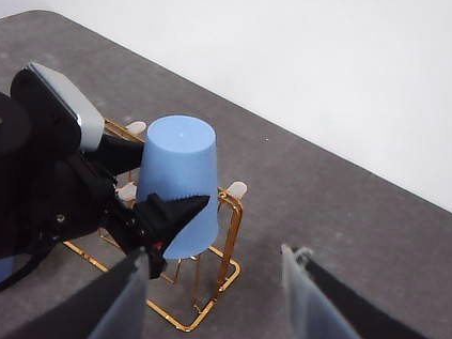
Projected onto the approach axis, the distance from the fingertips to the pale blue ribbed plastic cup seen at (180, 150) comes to 21.7 cm.
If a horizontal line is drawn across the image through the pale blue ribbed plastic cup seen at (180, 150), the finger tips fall below it.
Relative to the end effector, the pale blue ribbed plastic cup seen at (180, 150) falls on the left.
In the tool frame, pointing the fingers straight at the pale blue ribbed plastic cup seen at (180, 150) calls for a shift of 3.3 cm to the left and 4.3 cm down.
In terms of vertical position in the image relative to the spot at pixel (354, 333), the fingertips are further up.
